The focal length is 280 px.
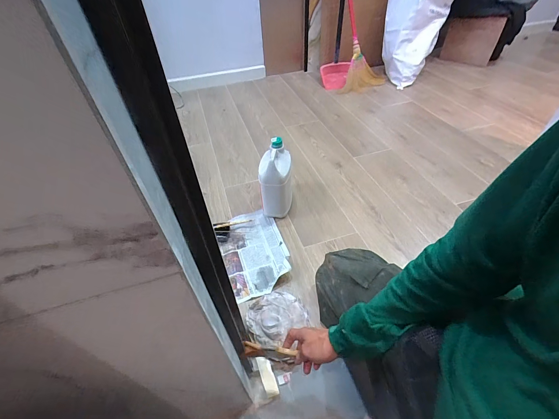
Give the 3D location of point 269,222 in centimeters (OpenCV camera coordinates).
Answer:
(-3.9, 4.9, 106.7)

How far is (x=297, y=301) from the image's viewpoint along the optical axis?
0.812 metres

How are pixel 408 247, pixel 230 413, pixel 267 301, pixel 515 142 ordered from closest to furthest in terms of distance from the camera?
pixel 230 413 < pixel 267 301 < pixel 408 247 < pixel 515 142

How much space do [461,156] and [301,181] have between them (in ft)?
2.581

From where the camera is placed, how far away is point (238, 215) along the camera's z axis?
3.608 ft

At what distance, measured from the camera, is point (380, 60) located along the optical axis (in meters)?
2.479

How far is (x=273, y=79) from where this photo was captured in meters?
2.249

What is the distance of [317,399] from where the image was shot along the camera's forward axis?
662 mm

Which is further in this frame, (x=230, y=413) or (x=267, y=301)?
(x=267, y=301)

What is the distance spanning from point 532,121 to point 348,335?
1806 mm

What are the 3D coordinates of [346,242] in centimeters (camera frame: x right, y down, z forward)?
(23.8, 11.9, 98.9)

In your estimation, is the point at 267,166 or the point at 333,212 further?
the point at 333,212

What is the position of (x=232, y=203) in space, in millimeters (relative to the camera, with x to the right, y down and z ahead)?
(-197, -25, 1157)

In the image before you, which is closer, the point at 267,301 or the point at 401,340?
the point at 401,340

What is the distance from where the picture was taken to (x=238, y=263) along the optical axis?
93.4 centimetres

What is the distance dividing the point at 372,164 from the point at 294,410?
41.64 inches

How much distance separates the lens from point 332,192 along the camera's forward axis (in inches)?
47.17

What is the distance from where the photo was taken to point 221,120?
1.741 meters

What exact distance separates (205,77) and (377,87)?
4.181 ft

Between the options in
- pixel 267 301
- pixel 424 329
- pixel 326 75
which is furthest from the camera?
pixel 326 75

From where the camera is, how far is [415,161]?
131.8 centimetres

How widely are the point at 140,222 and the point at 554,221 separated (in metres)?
0.343

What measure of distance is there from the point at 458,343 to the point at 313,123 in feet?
4.760
